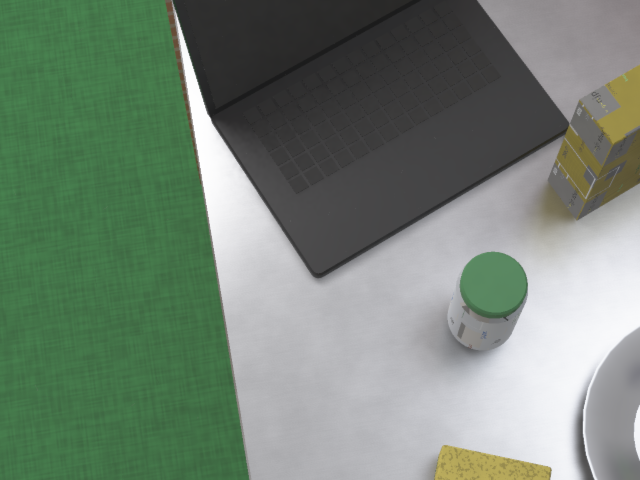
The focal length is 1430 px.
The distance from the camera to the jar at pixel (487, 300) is 1.36 metres.
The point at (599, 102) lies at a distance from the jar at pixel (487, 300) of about 0.21 metres.
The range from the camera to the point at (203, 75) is 1.48 metres.
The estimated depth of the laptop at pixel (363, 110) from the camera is 1.55 metres.
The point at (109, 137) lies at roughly 2.40 metres from the camera.
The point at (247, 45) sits 1.49 metres from the camera.
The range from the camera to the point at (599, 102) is 1.34 metres.
